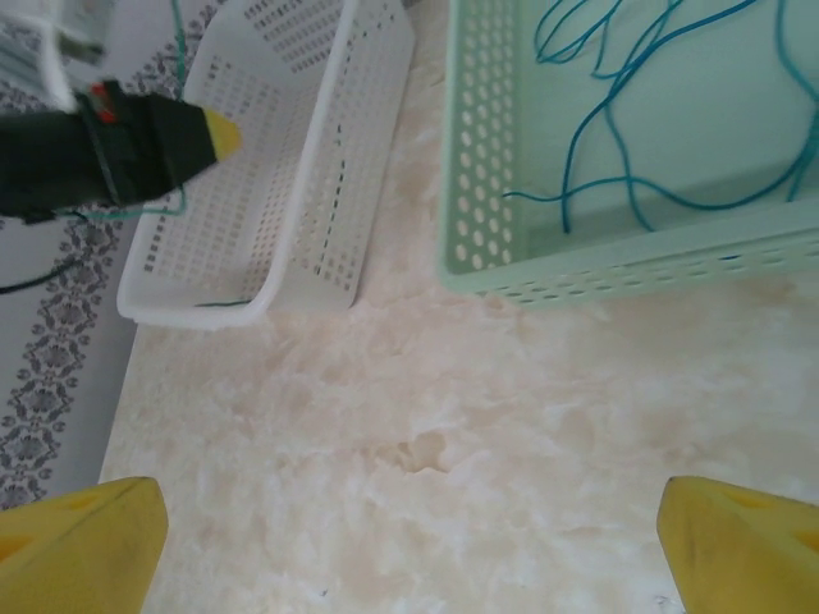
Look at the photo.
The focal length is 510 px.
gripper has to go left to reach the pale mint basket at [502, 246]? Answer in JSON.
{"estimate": false}
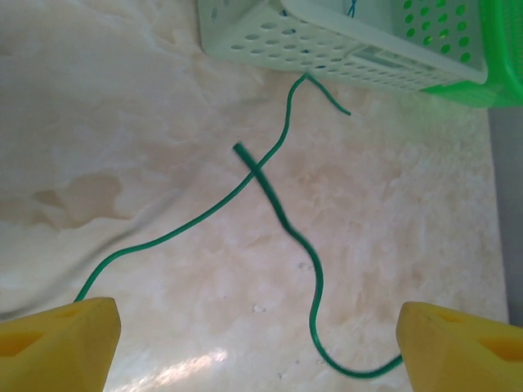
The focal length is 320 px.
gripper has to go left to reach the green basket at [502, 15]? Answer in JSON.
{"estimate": false}
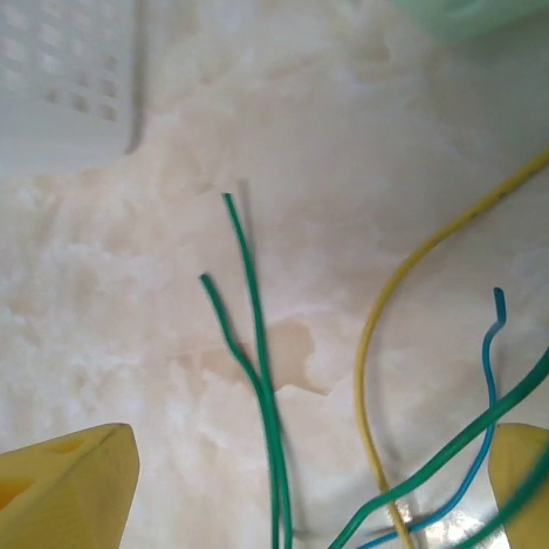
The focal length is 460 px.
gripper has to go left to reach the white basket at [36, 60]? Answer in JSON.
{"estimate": true}
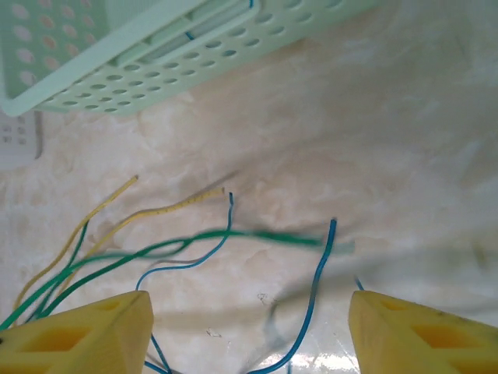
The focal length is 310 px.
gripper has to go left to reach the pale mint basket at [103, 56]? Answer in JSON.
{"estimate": true}
